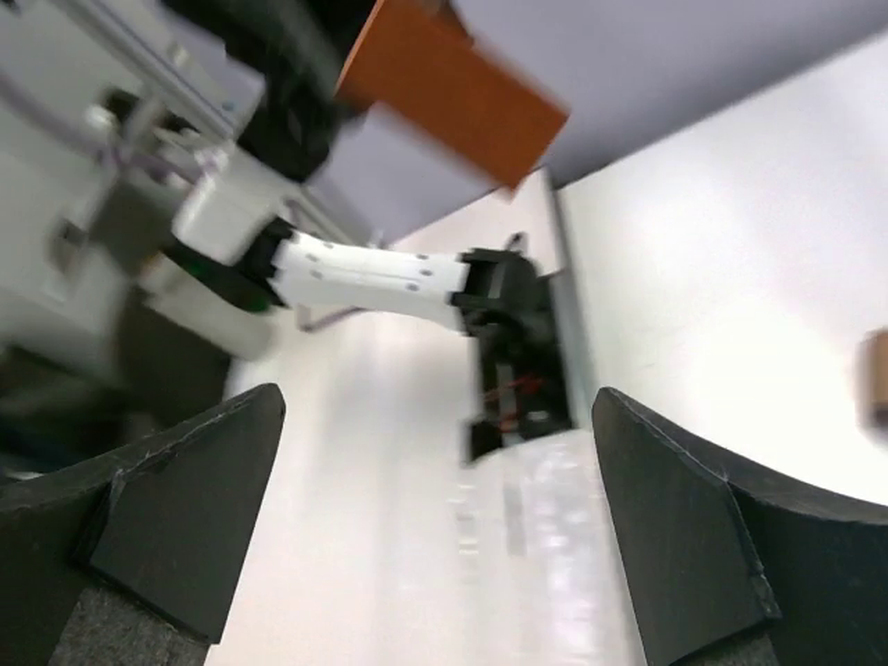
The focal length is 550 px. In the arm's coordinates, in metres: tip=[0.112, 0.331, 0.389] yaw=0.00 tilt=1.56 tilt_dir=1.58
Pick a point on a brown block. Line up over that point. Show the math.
Brown block: at (411, 63)
Where the gripper would land: (714, 630)
Offset right in the picture ≈ 0.028 m (measured parallel to the ground, though from here the point appears left of the landing spot)
Offset up in the picture ≈ 0.063 m
Picture right, in the arm's axes = (cos(yaw), sin(yaw)) = (cos(0.00), sin(0.00)) = (1.000, 0.000)
Picture up, in the arm's axes = (-sin(yaw), cos(yaw)) = (0.000, 1.000)
Move = offset right × picture right + offset up × picture up = 0.028 × (1.000, 0.000) + 0.063 × (0.000, 1.000) = (0.028, 0.063) m
Target = tip + move = (0.112, 0.331) + (0.028, 0.063) = (0.140, 0.394) m
Distance to move = √(0.028² + 0.063²) = 0.069 m
Lined up before the move (within 0.02 m)? 0.069 ≥ 0.02, so no
